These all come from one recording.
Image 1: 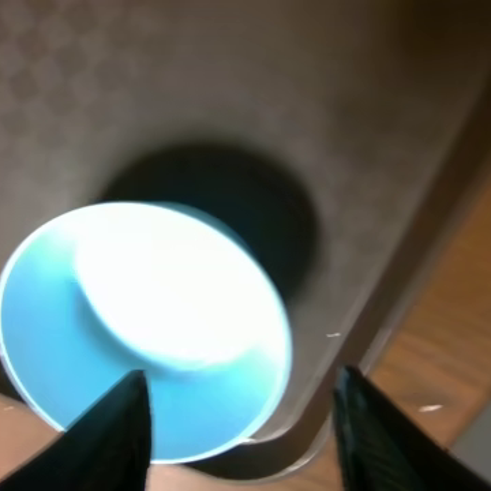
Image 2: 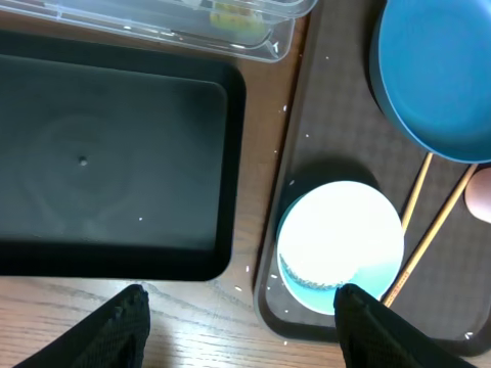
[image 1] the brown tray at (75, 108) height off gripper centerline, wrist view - Up by 4.4 cm
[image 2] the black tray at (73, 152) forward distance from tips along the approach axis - 20.4 cm
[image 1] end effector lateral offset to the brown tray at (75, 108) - Left by 7.1 cm
